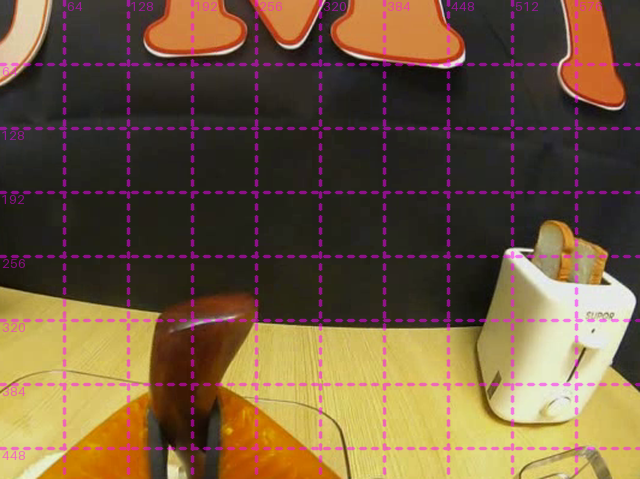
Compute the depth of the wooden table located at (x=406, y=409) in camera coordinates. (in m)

approximately 0.362 metres

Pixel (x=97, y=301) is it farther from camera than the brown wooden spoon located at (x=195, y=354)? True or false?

true

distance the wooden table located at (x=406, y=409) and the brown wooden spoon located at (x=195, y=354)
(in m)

approximately 0.338 metres

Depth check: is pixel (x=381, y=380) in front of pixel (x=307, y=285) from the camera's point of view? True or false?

true

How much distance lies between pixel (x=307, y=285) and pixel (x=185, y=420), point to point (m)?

approximately 0.400 metres

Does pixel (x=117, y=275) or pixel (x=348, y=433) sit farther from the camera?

pixel (x=117, y=275)

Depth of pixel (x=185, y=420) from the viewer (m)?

approximately 0.103 metres

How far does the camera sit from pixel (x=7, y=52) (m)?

approximately 0.337 metres

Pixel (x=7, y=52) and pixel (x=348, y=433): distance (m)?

approximately 0.666 metres

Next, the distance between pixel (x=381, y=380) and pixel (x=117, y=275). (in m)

approximately 0.395 metres

